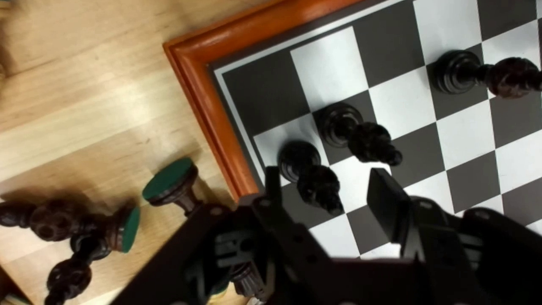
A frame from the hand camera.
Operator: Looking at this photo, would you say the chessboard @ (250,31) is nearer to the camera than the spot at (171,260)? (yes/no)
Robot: No
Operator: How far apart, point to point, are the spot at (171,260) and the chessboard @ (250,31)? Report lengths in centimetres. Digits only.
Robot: 13.5
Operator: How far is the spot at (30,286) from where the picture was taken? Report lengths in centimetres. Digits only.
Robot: 22.2
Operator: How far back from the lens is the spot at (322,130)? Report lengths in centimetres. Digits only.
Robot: 19.3
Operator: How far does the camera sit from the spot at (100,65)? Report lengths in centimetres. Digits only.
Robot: 18.6
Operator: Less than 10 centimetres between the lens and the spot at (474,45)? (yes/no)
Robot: No
